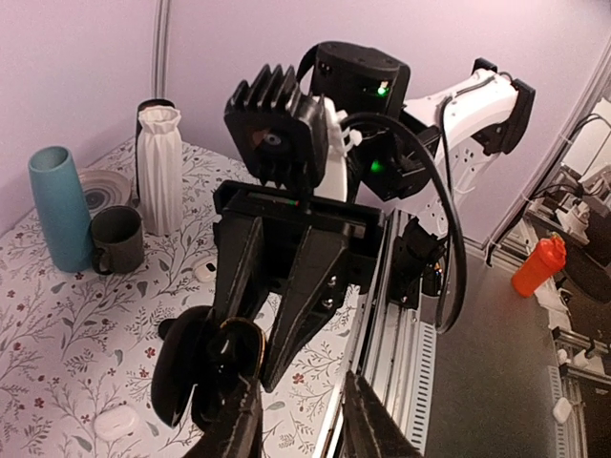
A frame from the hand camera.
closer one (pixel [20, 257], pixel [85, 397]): Pixel [85, 397].
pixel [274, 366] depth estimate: 5.1 in.
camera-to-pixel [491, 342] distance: 23.0 in.
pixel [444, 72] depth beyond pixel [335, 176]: 16.6 in.
